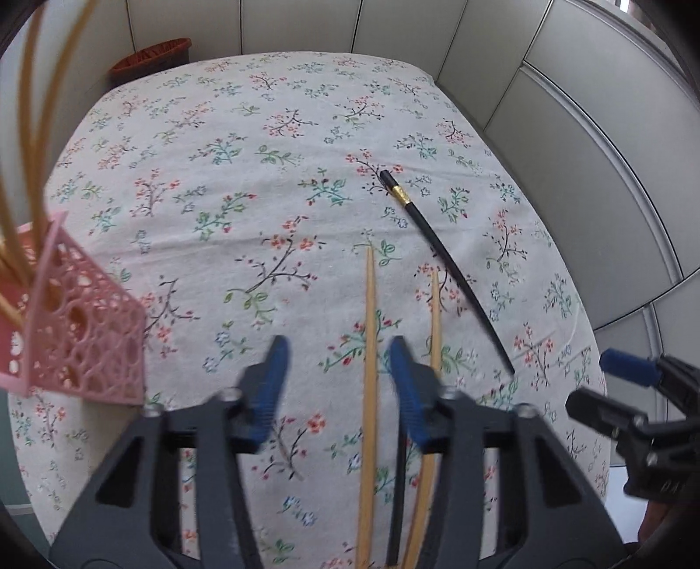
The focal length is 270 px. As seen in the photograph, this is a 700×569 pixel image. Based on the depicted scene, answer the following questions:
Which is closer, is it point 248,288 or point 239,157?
point 248,288

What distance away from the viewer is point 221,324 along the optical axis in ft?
0.508

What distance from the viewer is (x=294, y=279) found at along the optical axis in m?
0.174

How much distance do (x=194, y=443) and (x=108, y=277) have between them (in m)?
0.106

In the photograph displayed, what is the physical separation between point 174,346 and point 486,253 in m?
0.247

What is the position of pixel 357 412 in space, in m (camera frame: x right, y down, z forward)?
(0.011, 0.080, 0.142)

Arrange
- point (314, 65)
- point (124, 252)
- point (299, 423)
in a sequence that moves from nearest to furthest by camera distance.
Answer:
point (299, 423) < point (124, 252) < point (314, 65)

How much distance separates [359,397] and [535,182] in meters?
0.815

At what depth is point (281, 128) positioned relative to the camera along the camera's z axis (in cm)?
23.9

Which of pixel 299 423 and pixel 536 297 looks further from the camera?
pixel 536 297

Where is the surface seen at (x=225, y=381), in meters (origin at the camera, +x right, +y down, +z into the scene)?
(-0.066, 0.062, 0.140)

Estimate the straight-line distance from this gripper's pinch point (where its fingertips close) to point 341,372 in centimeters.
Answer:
3.1

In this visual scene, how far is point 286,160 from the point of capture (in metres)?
0.219

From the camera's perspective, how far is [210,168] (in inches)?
8.04

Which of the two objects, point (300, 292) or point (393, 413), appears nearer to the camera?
point (393, 413)

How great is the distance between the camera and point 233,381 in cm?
14.1

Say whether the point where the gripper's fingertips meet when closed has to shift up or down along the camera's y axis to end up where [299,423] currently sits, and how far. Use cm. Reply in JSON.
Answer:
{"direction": "down", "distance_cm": 4.9}

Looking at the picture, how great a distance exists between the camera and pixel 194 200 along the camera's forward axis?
189 millimetres

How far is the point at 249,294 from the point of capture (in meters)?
0.166

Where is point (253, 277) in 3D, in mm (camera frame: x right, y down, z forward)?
(-55, 1, 171)

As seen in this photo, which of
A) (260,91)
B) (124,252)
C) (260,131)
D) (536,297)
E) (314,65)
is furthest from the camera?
(314,65)

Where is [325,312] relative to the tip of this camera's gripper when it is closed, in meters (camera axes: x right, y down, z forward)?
(-0.008, -0.012, 0.037)

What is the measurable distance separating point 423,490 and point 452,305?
12.9 centimetres

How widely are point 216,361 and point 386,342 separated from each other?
0.347 ft

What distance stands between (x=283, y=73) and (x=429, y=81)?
0.248 m

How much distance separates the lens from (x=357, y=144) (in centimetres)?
24.1

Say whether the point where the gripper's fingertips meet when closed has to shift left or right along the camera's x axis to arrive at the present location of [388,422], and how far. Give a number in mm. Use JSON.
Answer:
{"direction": "right", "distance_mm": 30}
